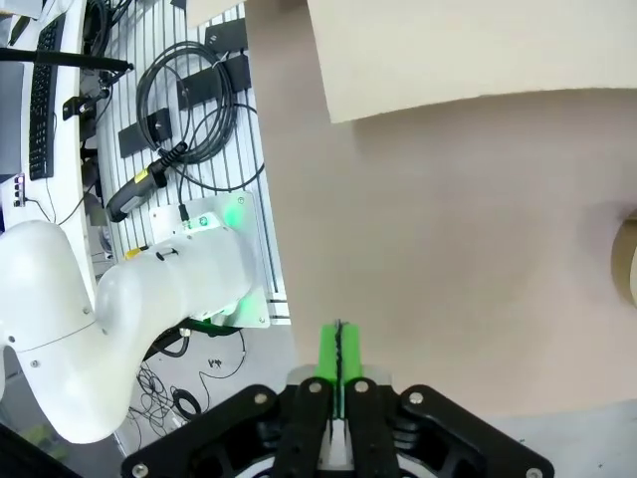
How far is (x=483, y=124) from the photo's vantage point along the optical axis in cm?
30.7

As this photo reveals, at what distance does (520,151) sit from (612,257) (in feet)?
0.49

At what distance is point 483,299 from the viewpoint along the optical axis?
1.118 feet

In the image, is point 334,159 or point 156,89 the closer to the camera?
point 334,159

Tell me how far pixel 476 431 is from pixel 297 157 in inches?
13.53

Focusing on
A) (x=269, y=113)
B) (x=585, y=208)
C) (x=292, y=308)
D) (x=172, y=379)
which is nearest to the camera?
(x=585, y=208)

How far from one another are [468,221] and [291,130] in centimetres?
21.2

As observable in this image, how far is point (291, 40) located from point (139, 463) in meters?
0.41

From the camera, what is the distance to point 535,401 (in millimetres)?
337

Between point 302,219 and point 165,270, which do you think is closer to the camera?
point 302,219

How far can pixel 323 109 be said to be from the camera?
1.183ft

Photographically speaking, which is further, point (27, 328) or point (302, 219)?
point (302, 219)

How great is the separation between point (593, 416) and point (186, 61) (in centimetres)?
159.5

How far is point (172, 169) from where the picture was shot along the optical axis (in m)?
0.62

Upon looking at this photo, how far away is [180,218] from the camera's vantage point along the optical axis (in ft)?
2.04

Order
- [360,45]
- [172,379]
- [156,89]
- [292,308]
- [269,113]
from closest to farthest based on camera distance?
[360,45] → [269,113] → [292,308] → [156,89] → [172,379]

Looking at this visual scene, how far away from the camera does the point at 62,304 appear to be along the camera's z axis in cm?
28.2

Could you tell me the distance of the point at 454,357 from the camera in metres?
0.36

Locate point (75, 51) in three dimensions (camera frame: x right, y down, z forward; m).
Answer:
(-0.579, -0.465, 0.605)

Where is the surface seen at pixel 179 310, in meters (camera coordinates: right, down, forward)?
(-0.189, 0.085, 0.452)

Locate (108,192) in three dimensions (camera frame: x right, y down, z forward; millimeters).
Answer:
(-480, -125, 707)

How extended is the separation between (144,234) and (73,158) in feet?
0.86

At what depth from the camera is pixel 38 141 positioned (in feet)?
2.25
